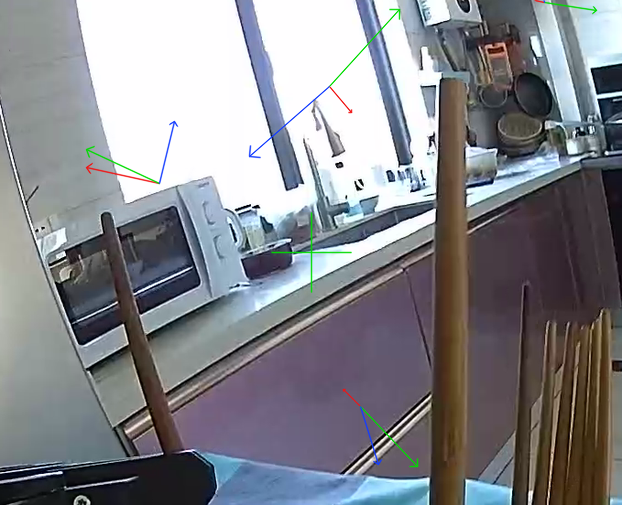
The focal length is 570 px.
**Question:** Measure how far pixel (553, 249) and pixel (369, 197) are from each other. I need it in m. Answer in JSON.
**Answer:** {"result_m": 0.71}

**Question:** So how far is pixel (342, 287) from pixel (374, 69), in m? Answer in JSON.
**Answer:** {"result_m": 1.69}

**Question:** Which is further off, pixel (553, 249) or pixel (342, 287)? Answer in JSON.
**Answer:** {"result": "pixel (553, 249)"}

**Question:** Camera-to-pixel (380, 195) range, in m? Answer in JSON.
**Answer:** {"result_m": 2.09}

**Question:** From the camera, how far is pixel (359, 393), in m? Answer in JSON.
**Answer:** {"result_m": 1.11}

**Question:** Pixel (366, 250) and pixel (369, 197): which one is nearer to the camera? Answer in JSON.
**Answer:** {"result": "pixel (366, 250)"}

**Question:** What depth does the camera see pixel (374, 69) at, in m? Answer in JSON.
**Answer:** {"result_m": 2.52}

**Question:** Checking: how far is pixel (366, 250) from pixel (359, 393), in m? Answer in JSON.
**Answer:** {"result_m": 0.32}

